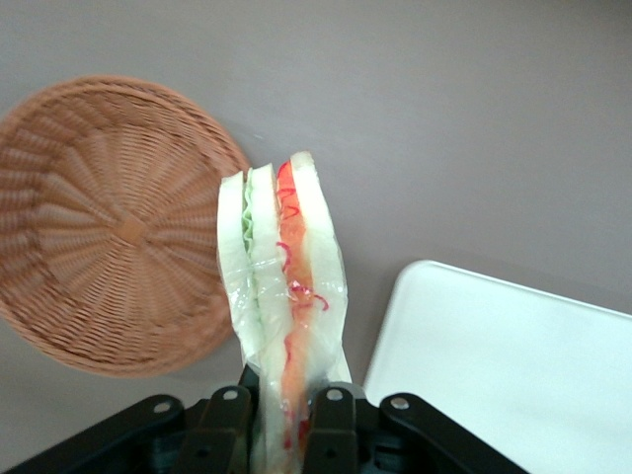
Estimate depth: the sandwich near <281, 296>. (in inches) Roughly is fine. 6 in
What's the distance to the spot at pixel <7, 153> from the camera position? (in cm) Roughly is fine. 37 cm
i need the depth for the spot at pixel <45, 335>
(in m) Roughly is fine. 0.39 m
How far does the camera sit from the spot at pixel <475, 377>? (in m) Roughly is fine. 0.44 m
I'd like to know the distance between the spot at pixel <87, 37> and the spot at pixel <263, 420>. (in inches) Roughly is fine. 17 in
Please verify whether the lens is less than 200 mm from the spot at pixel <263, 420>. yes
